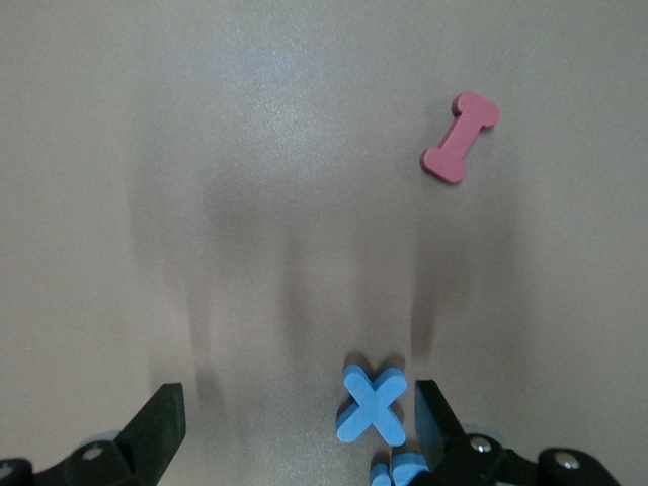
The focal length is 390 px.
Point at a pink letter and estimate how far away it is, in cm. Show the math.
Pixel: (460, 137)
Opposite edges: (435, 177), (483, 97)
Apparent size = sqrt((483 - 435)^2 + (177 - 97)^2) = 93 px
Physical size ≈ 3.4 cm
Distance = focal length * physical size / apparent size = 390 * 3.4 / 93 = 14.3 cm
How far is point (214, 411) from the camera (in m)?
0.17
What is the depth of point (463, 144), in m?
0.14
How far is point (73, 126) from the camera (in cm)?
15.3
